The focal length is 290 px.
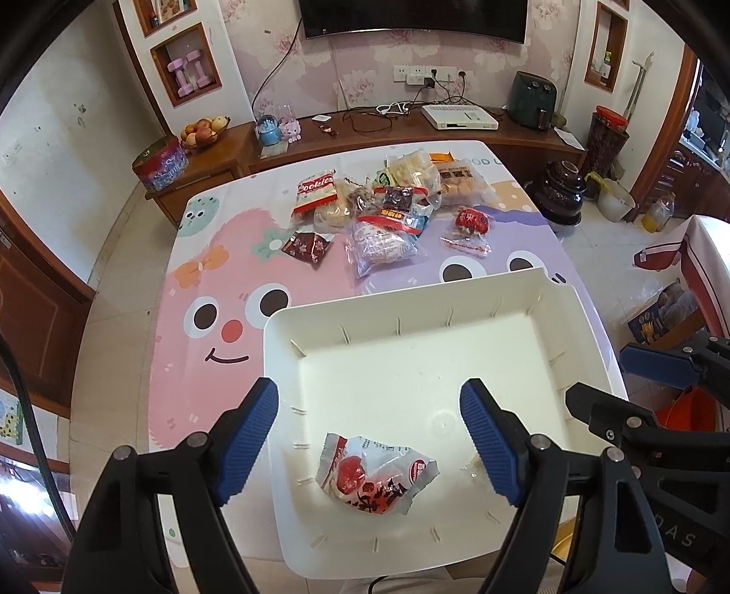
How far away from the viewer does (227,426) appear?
0.081 metres

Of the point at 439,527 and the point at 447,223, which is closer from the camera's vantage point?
the point at 439,527

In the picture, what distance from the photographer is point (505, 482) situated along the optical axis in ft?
0.209

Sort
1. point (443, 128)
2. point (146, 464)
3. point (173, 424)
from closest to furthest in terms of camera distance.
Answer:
point (146, 464) < point (173, 424) < point (443, 128)

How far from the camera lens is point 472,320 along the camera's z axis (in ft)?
1.057

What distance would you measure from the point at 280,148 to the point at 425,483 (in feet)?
4.393

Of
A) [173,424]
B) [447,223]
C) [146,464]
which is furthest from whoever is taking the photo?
[447,223]

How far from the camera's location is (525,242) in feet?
1.262

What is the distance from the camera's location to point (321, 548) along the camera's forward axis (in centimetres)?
19.5

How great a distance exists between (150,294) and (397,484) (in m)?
1.643

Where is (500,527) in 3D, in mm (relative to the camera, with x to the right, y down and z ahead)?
(124, 207, 175)

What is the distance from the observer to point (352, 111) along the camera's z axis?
4.226 feet

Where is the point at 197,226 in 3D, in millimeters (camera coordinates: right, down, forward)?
(-323, -139, 477)

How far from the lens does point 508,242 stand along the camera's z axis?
0.387 meters

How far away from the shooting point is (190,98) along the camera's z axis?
0.954 metres

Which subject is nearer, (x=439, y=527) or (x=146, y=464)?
(x=146, y=464)

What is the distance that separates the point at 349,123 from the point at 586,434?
1.439m

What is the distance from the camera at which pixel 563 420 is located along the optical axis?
25.0cm

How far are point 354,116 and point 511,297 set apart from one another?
1341 millimetres

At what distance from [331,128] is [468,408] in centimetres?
140.7

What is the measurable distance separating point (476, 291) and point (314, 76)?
1427 mm

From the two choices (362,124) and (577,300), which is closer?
(577,300)

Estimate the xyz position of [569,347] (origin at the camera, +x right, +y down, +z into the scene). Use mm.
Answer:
(225, 54, 254)
